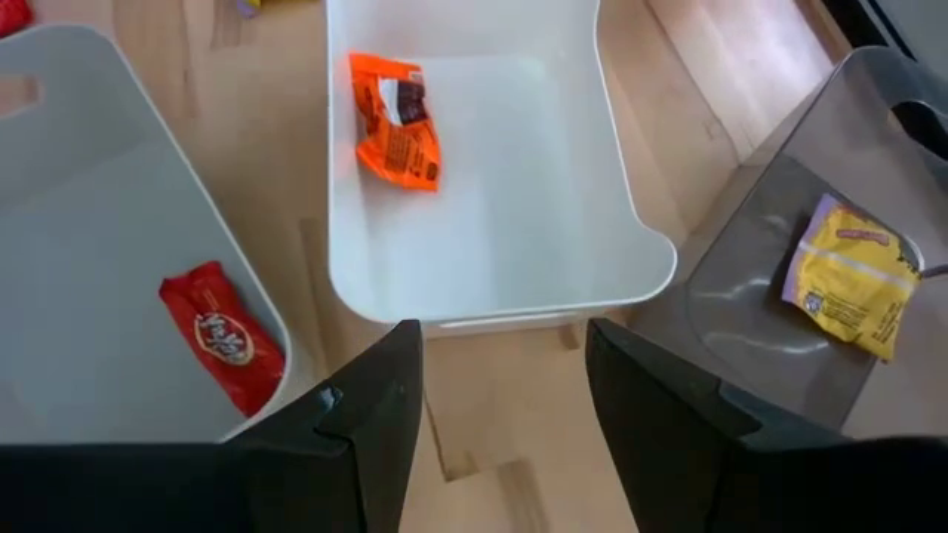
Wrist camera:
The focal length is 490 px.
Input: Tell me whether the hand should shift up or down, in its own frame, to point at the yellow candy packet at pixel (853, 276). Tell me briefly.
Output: The gripper should go down.
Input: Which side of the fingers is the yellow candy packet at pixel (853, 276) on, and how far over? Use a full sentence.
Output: Measured left/right from the fingertips, the yellow candy packet at pixel (853, 276) sits 20.2 cm to the right.
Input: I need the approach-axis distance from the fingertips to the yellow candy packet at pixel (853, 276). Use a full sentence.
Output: Projected onto the approach axis, the distance from the fingertips to the yellow candy packet at pixel (853, 276) comes to 15.2 cm.
